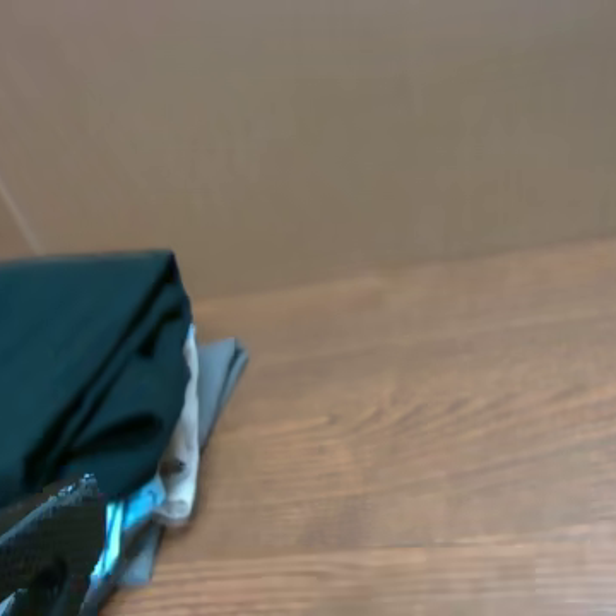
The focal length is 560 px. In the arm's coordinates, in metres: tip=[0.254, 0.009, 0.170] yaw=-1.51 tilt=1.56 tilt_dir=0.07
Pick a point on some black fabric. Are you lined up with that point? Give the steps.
Black fabric: at (4, 385)
Spot straight below the gripper: below the image
Error right in the image ≈ -0.226 m
Error up in the image ≈ 0.188 m
Image right, in the arm's axes = (cos(yaw), sin(yaw)) = (cos(-1.51), sin(-1.51)) = (0.061, -0.998)
Image up, in the arm's axes = (-sin(yaw), cos(yaw)) = (0.998, 0.061)
Move = error right × image right + error up × image up = -0.226 × (0.061, -0.998) + 0.188 × (0.998, 0.061) = (0.174, 0.237) m
Goal = tip + move = (0.254, 0.009) + (0.174, 0.237) = (0.428, 0.246) m
Distance to move = √(0.174² + 0.237²) = 0.294 m
Lined up (within 0.02 m)? 0.294 ≥ 0.02, so no
